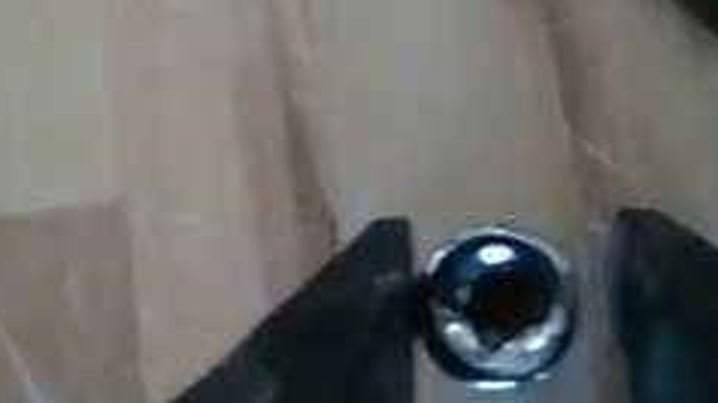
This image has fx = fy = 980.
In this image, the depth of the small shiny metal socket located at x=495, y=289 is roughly 9 centimetres.
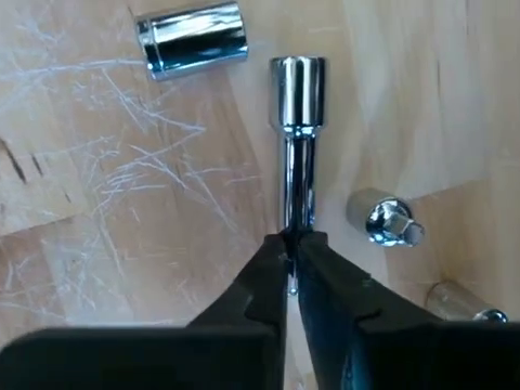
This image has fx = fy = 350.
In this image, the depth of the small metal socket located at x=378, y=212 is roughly 10 centimetres.
